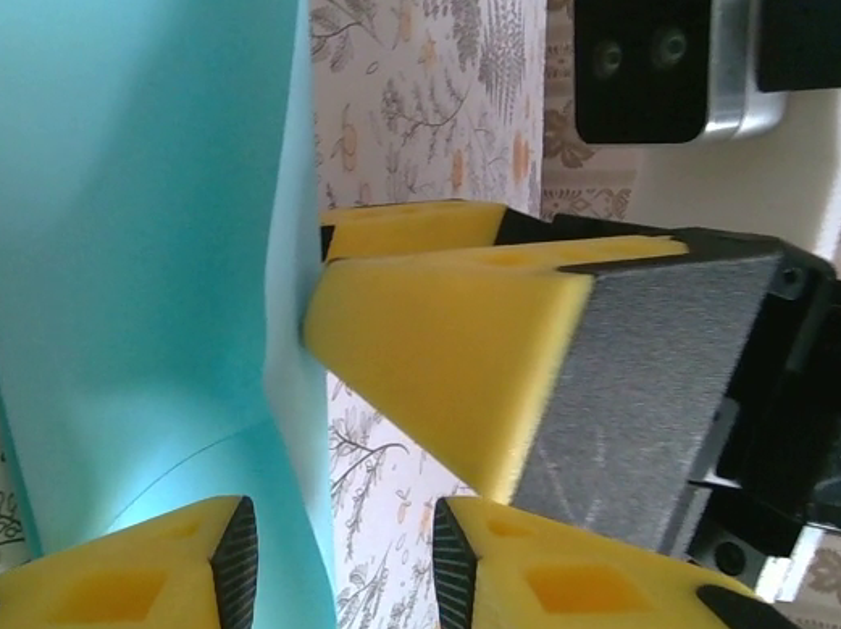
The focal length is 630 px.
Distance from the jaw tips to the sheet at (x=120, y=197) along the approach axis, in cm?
2.6 cm
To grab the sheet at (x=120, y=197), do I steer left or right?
left
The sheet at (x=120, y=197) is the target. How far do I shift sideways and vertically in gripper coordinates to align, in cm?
left: 3.5 cm, up: 4.2 cm
